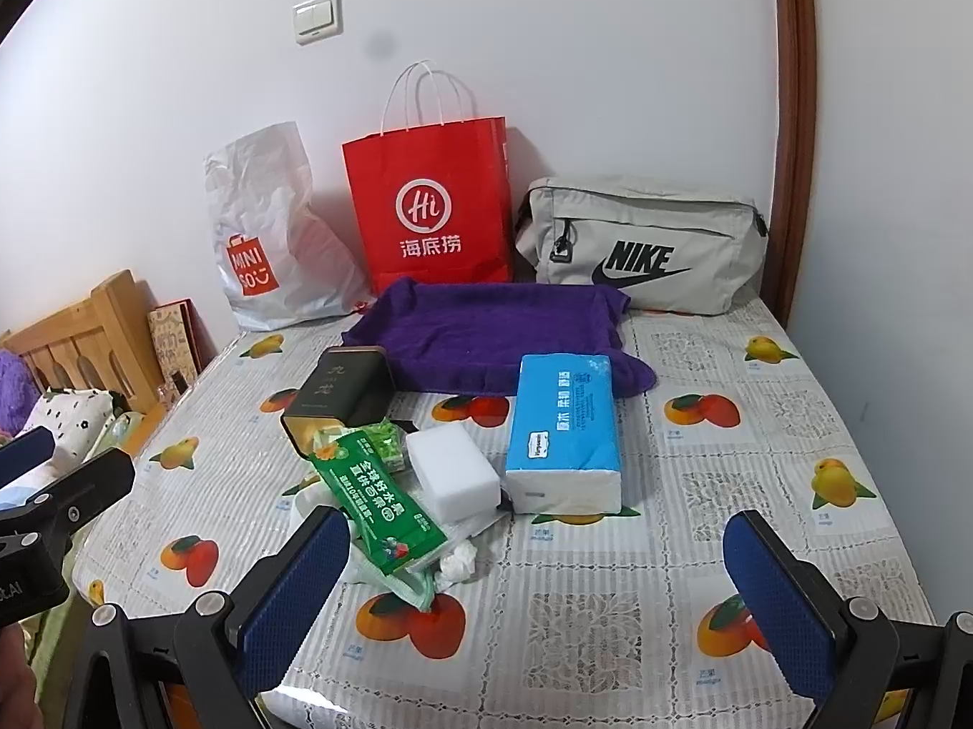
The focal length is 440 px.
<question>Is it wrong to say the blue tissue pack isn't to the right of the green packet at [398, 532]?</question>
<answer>yes</answer>
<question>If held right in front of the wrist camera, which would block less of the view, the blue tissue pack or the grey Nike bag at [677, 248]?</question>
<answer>the blue tissue pack</answer>
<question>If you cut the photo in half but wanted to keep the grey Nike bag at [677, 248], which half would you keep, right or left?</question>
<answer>right</answer>
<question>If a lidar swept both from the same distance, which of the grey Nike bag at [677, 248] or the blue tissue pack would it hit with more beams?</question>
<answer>the grey Nike bag</answer>
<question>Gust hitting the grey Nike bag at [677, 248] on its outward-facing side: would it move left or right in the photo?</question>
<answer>left</answer>
